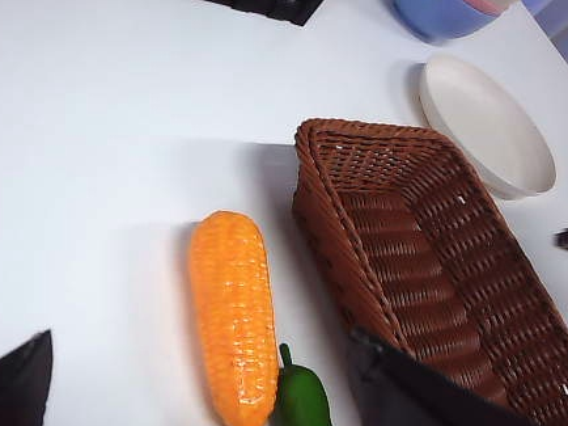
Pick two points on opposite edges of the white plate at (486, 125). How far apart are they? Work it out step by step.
Actual span ≈ 18.6 cm
Opposite edges: (425, 62), (545, 190)
Apparent span = √((545 − 425)² + (190 − 62)²) = 175 px
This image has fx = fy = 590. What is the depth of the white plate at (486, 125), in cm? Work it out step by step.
Distance = focal length × actual span / apparent span = 590 × 18.6 / 175 = 62.7 cm
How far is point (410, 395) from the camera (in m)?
0.101
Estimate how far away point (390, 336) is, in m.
0.324
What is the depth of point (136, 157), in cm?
40.7
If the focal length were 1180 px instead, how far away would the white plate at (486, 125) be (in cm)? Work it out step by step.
Distance = focal length × actual span / apparent span = 1180 × 18.6 / 175 = 125.4 cm
